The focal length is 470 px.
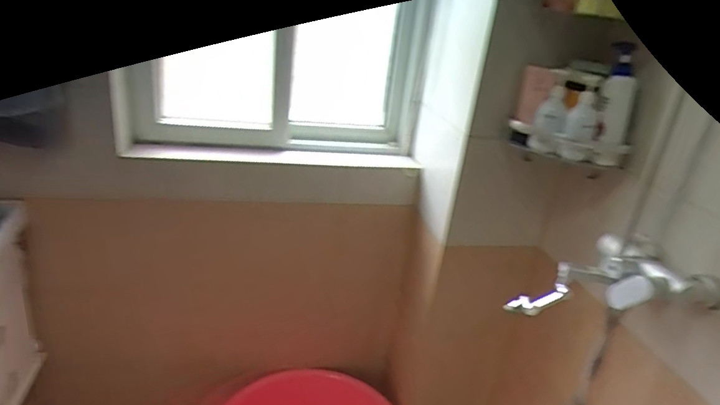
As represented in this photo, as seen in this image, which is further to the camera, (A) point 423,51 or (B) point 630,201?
(A) point 423,51

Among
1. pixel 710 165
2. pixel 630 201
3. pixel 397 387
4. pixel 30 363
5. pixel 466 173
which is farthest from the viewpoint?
pixel 397 387

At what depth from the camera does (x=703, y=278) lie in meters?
0.822

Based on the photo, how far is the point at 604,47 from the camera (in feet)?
3.526

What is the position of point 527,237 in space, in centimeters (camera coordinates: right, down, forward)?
(47.0, 9.7, 131.5)

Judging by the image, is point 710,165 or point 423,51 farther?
point 423,51

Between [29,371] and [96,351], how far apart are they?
0.187 metres

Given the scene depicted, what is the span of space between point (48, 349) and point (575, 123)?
1585 mm

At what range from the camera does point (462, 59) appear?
56.18 inches

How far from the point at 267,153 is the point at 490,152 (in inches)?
28.15

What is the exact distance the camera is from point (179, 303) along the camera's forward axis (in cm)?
142.7

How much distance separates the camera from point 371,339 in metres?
1.784

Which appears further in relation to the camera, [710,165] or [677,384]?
[677,384]

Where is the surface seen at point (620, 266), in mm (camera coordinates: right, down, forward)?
(470, 115, 846)

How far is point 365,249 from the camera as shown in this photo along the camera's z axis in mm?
1606

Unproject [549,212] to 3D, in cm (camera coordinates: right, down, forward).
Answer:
(52.1, 2.8, 128.5)

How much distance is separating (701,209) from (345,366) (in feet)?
4.446

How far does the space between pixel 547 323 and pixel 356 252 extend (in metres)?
0.639

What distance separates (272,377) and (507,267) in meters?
0.841

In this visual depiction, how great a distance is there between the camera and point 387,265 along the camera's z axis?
1.636m

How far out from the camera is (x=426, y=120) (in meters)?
1.494

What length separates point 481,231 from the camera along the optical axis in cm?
129.3

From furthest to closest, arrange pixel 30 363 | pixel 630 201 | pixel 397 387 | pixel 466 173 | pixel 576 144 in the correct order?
pixel 397 387
pixel 30 363
pixel 466 173
pixel 576 144
pixel 630 201
